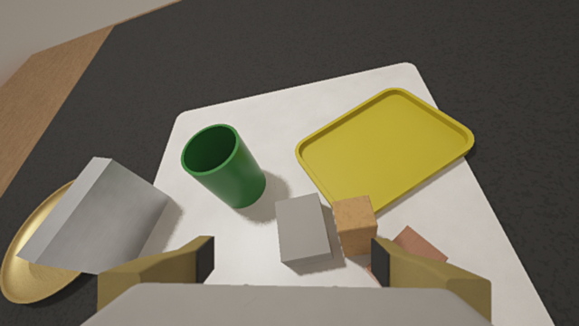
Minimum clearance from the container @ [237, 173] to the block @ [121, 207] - 7 centimeters
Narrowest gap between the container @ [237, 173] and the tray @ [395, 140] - 4 centimeters
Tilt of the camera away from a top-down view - 36 degrees
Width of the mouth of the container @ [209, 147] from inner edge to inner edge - 6 centimeters
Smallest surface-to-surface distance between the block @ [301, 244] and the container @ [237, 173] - 3 centimeters
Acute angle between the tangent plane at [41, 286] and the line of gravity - 73 degrees
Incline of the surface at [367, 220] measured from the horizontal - 0 degrees
